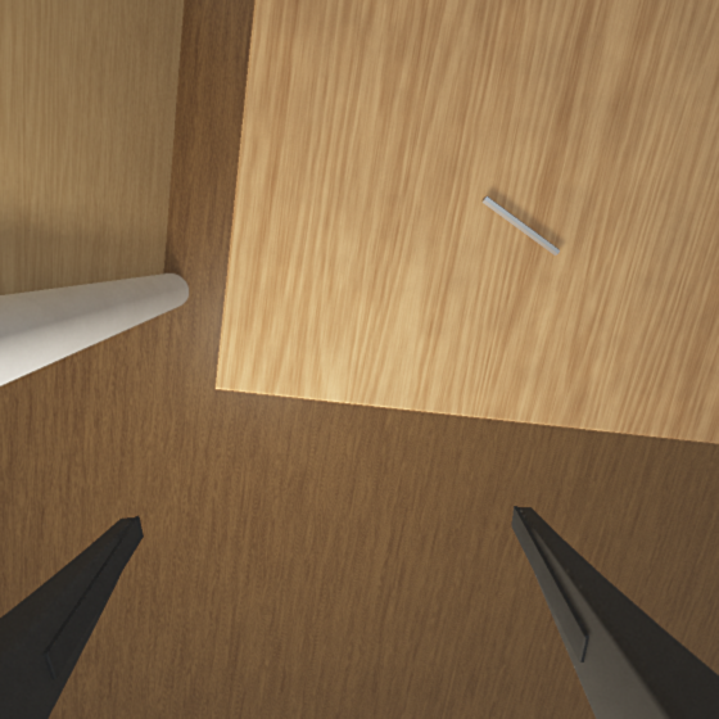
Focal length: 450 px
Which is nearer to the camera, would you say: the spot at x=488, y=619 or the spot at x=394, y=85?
the spot at x=394, y=85
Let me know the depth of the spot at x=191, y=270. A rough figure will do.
about 118 centimeters
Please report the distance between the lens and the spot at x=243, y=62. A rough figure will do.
about 109 centimeters
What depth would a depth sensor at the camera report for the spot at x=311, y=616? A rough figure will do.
about 148 centimeters
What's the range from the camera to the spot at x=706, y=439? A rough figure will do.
about 47 centimeters
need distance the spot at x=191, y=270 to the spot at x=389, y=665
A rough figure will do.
about 147 centimeters
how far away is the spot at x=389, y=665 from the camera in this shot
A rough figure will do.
about 157 centimeters
